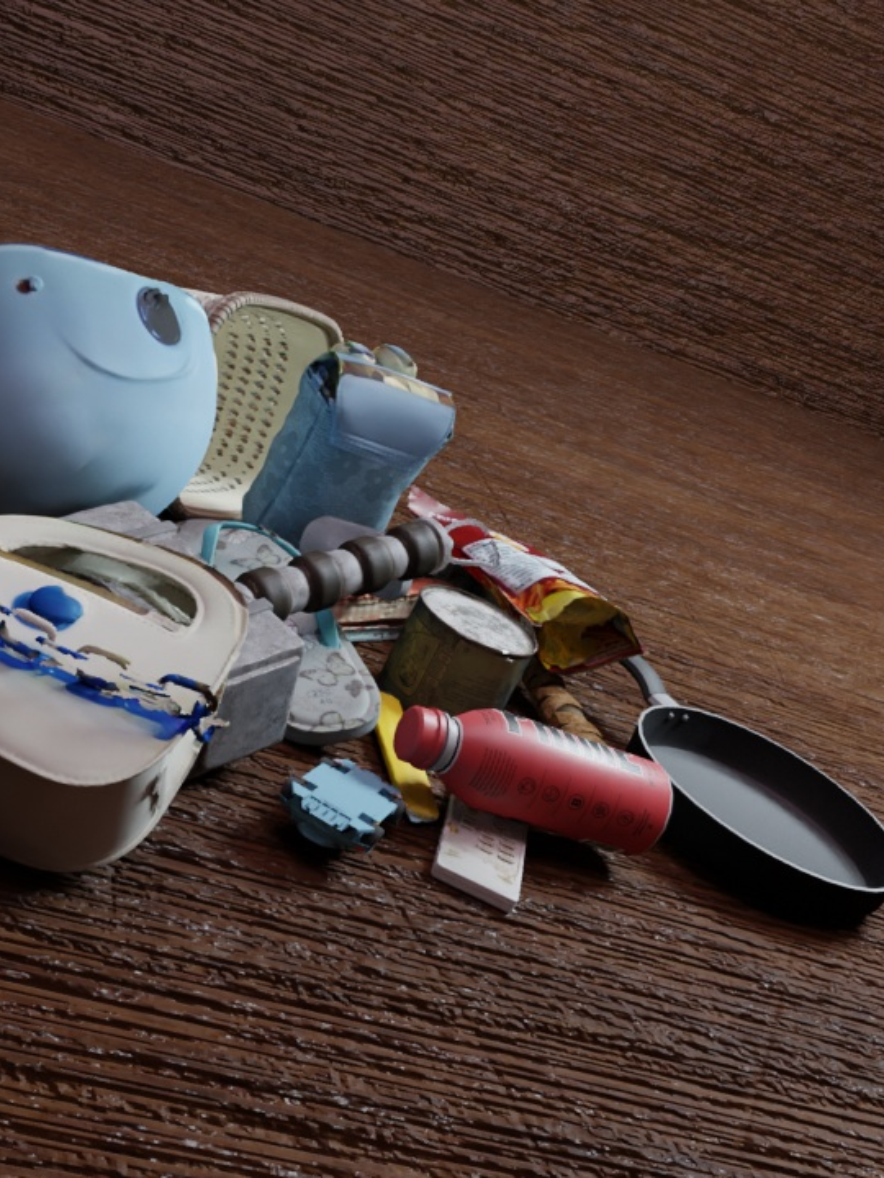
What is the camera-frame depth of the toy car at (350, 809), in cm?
84.8
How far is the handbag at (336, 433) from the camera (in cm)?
116.7
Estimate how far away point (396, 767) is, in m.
0.949
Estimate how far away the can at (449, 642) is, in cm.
105.0
